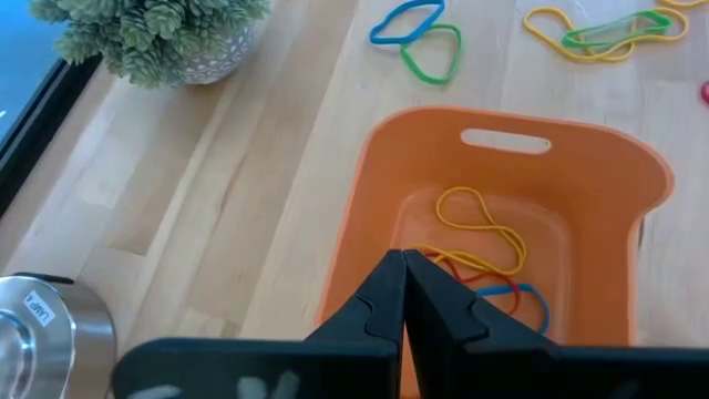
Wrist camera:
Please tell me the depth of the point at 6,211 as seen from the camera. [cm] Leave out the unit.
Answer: 29.9
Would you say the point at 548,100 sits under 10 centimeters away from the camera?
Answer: no
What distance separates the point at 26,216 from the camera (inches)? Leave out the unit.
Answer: 11.6
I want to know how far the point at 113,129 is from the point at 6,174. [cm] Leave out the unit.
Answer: 9.2
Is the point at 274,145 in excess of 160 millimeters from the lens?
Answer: yes
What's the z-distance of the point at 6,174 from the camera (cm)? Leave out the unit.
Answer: 30.3
